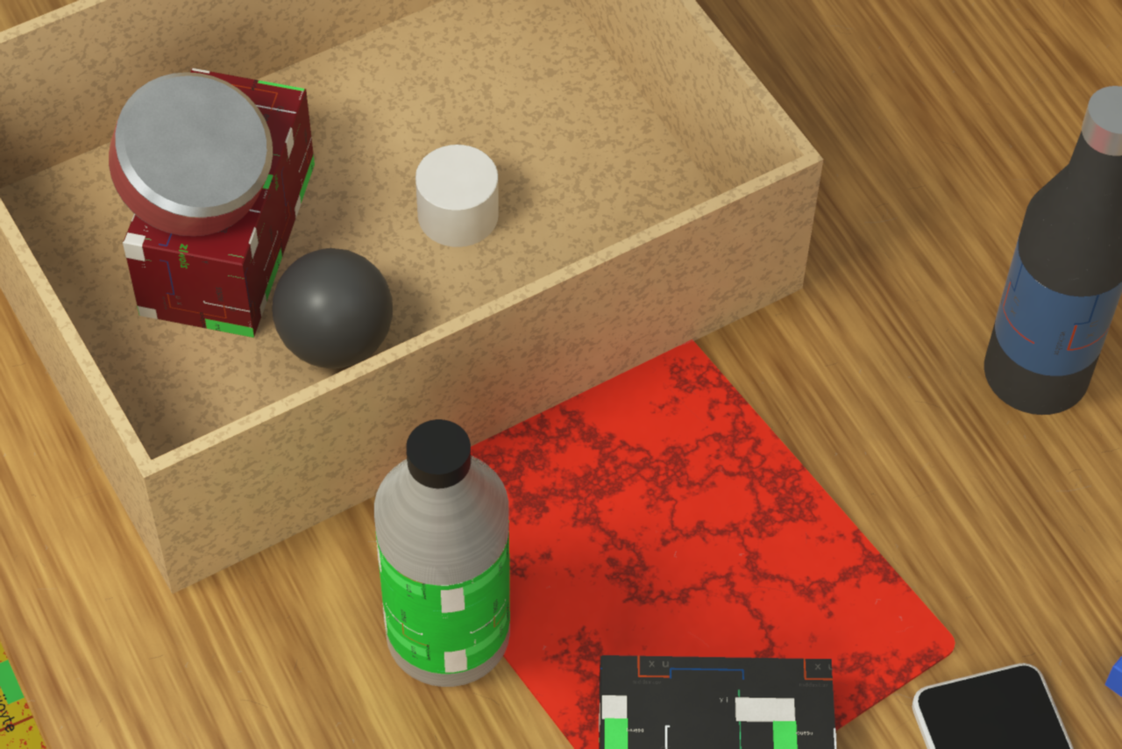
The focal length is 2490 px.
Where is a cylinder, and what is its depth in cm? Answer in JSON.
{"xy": [457, 196], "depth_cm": 142.0}
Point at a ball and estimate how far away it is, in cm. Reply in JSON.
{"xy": [332, 308], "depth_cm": 134.7}
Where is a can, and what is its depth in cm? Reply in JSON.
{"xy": [189, 153], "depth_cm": 133.3}
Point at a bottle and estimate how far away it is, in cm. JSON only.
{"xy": [1063, 274], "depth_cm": 128.3}
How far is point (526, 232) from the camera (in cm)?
145.2
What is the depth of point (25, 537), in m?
1.34
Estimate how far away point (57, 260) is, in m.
1.44
